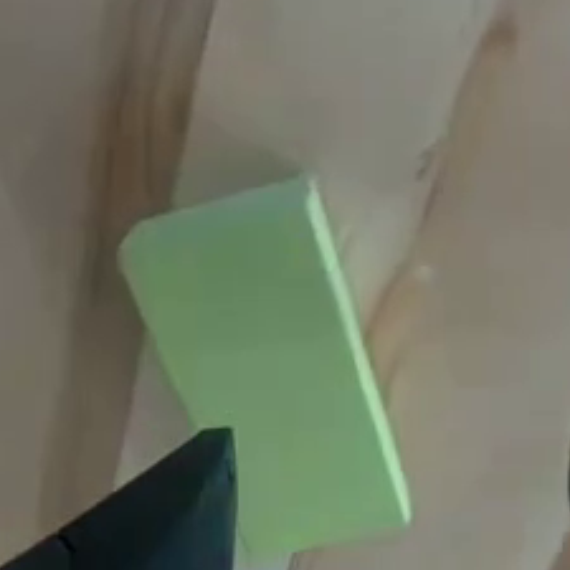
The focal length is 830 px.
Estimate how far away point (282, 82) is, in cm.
12.0
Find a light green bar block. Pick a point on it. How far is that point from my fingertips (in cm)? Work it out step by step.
Where the fingertips would meet: at (415, 461), depth ≈ 10.9 cm
Light green bar block: at (267, 358), depth ≈ 12.4 cm
Ahead = object depth - fingertip depth = 12.4 - 10.9 = 1.5 cm
Right of the fingertips ≈ -2.1 cm
Down from the fingertips ≈ -1.3 cm
Total distance = sqrt(ahead^2 + right^2 + down^2) = sqrt(1.5^2 + (-2.1)^2 + (-1.3)^2) = 2.9 cm
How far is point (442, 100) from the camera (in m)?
0.122
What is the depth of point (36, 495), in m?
0.150
